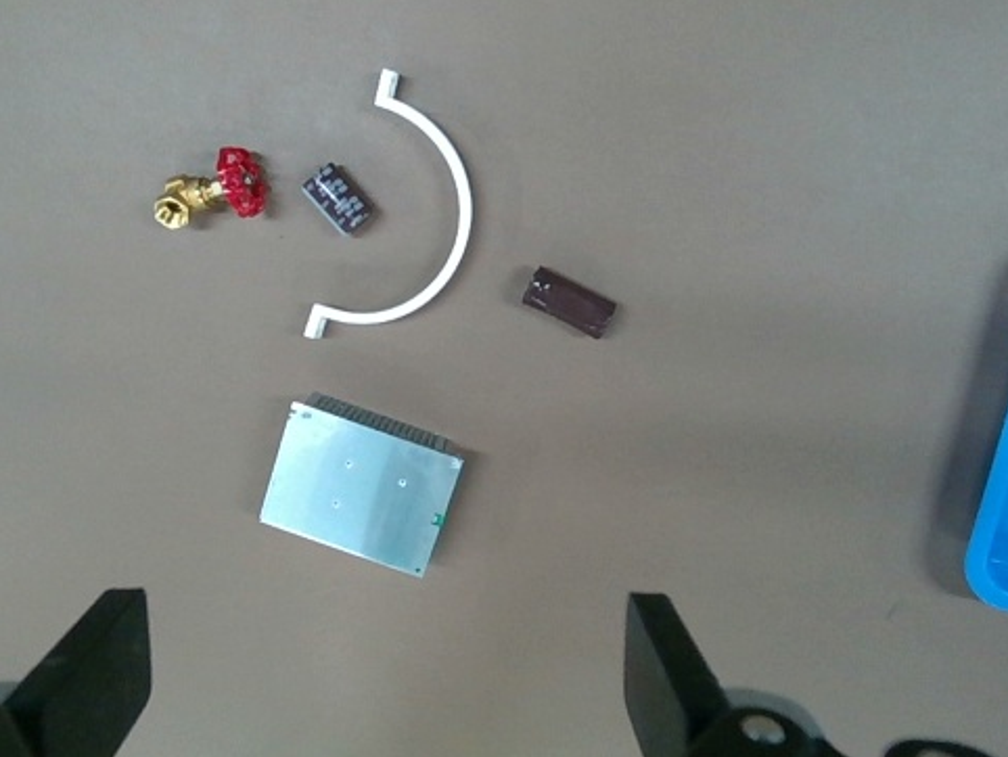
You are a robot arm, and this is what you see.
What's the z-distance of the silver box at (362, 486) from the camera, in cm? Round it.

59 centimetres

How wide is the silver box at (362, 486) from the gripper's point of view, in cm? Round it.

13 centimetres

